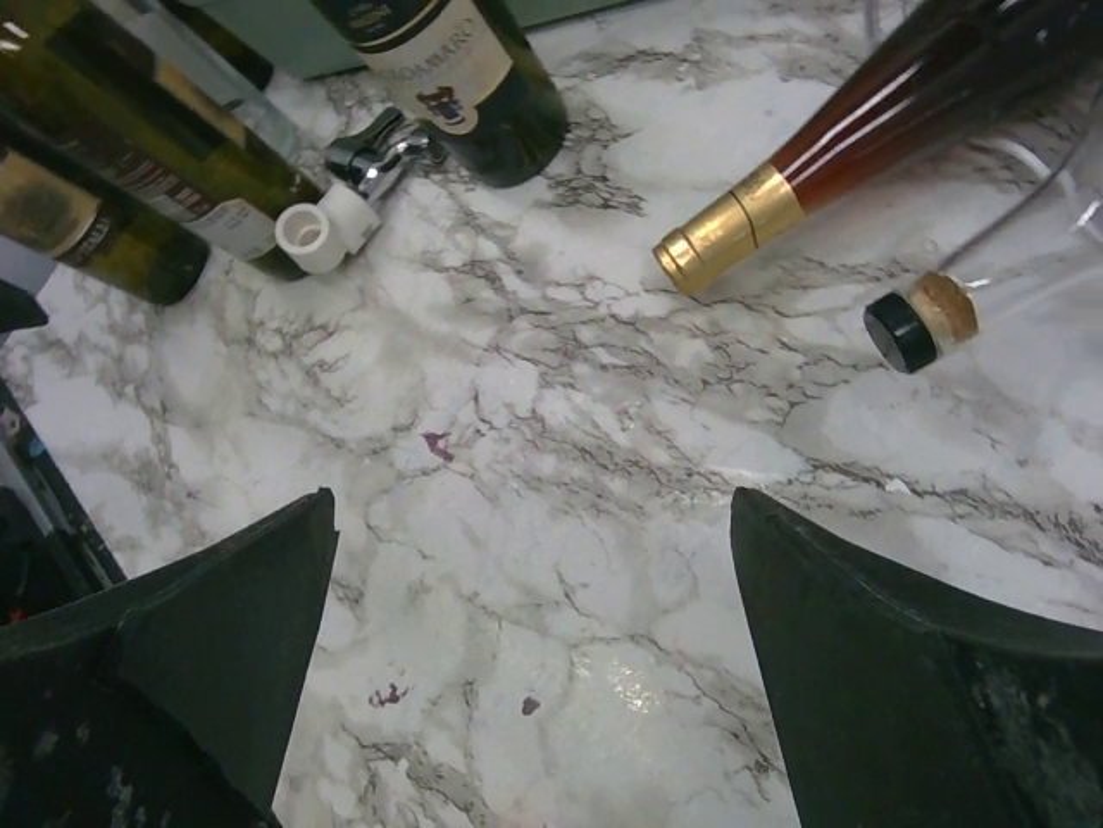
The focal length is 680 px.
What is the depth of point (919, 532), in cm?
26.4
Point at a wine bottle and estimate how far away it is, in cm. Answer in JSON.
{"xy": [81, 85], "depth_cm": 33.1}
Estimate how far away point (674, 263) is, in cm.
29.8
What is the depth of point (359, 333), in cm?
43.7
